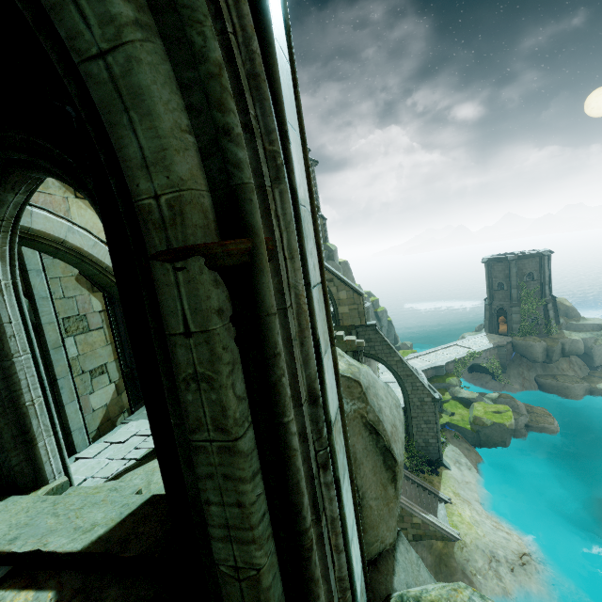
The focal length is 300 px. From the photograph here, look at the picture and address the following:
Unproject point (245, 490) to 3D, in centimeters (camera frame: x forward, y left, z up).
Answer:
(148, 28, -93)

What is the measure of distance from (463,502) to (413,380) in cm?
807

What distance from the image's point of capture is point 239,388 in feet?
4.91

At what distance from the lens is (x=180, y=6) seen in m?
1.11

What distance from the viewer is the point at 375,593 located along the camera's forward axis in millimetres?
2748

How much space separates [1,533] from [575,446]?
126 feet

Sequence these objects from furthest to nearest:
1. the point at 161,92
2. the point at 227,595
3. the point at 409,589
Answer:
the point at 409,589, the point at 227,595, the point at 161,92

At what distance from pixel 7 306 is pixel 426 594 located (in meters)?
6.34

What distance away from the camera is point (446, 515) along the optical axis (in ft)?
59.8

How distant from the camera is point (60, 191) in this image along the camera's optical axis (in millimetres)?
6047

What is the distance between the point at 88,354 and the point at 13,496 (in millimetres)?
7019

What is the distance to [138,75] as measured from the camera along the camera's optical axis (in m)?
1.12

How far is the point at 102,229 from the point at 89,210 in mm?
444

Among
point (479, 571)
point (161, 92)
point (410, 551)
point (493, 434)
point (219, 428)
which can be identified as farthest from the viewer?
point (493, 434)

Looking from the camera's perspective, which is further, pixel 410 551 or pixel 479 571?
pixel 479 571

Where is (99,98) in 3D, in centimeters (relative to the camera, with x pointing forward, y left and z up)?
(119, 80, 80)

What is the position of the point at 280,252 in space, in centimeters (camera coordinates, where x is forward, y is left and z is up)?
(161, 11, 26)

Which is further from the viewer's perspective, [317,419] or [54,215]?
[54,215]

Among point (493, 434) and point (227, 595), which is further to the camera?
point (493, 434)

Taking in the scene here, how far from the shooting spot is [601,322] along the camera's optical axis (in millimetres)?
36250

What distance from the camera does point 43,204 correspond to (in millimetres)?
5707

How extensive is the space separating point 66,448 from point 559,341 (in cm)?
4371

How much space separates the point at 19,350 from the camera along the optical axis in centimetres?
462
